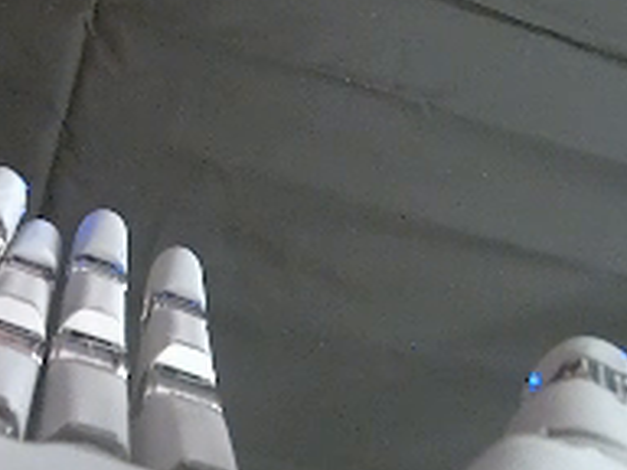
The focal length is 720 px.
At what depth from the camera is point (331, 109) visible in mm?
610

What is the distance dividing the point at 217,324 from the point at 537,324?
0.885 ft

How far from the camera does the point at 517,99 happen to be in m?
0.67

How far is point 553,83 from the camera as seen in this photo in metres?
0.68

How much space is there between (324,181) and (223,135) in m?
0.09

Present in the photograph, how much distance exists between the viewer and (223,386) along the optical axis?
1.844 feet

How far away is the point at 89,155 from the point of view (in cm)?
54.0

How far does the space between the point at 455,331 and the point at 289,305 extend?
14.1 cm

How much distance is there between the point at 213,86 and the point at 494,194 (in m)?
0.25

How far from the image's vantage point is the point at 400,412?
2.000 feet

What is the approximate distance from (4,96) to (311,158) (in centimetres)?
24.6

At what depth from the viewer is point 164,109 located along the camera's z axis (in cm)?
56.3

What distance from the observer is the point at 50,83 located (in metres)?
0.54

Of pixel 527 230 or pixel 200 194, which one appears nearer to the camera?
pixel 200 194

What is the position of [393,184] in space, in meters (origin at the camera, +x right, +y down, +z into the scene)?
(0.057, -0.037, 0.623)

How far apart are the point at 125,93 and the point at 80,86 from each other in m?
0.04

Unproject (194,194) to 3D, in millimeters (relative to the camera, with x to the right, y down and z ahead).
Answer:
(-97, -29, 566)

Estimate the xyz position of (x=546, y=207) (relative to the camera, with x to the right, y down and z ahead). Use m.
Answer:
(0.183, -0.019, 0.667)

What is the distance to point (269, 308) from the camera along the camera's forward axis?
0.58m
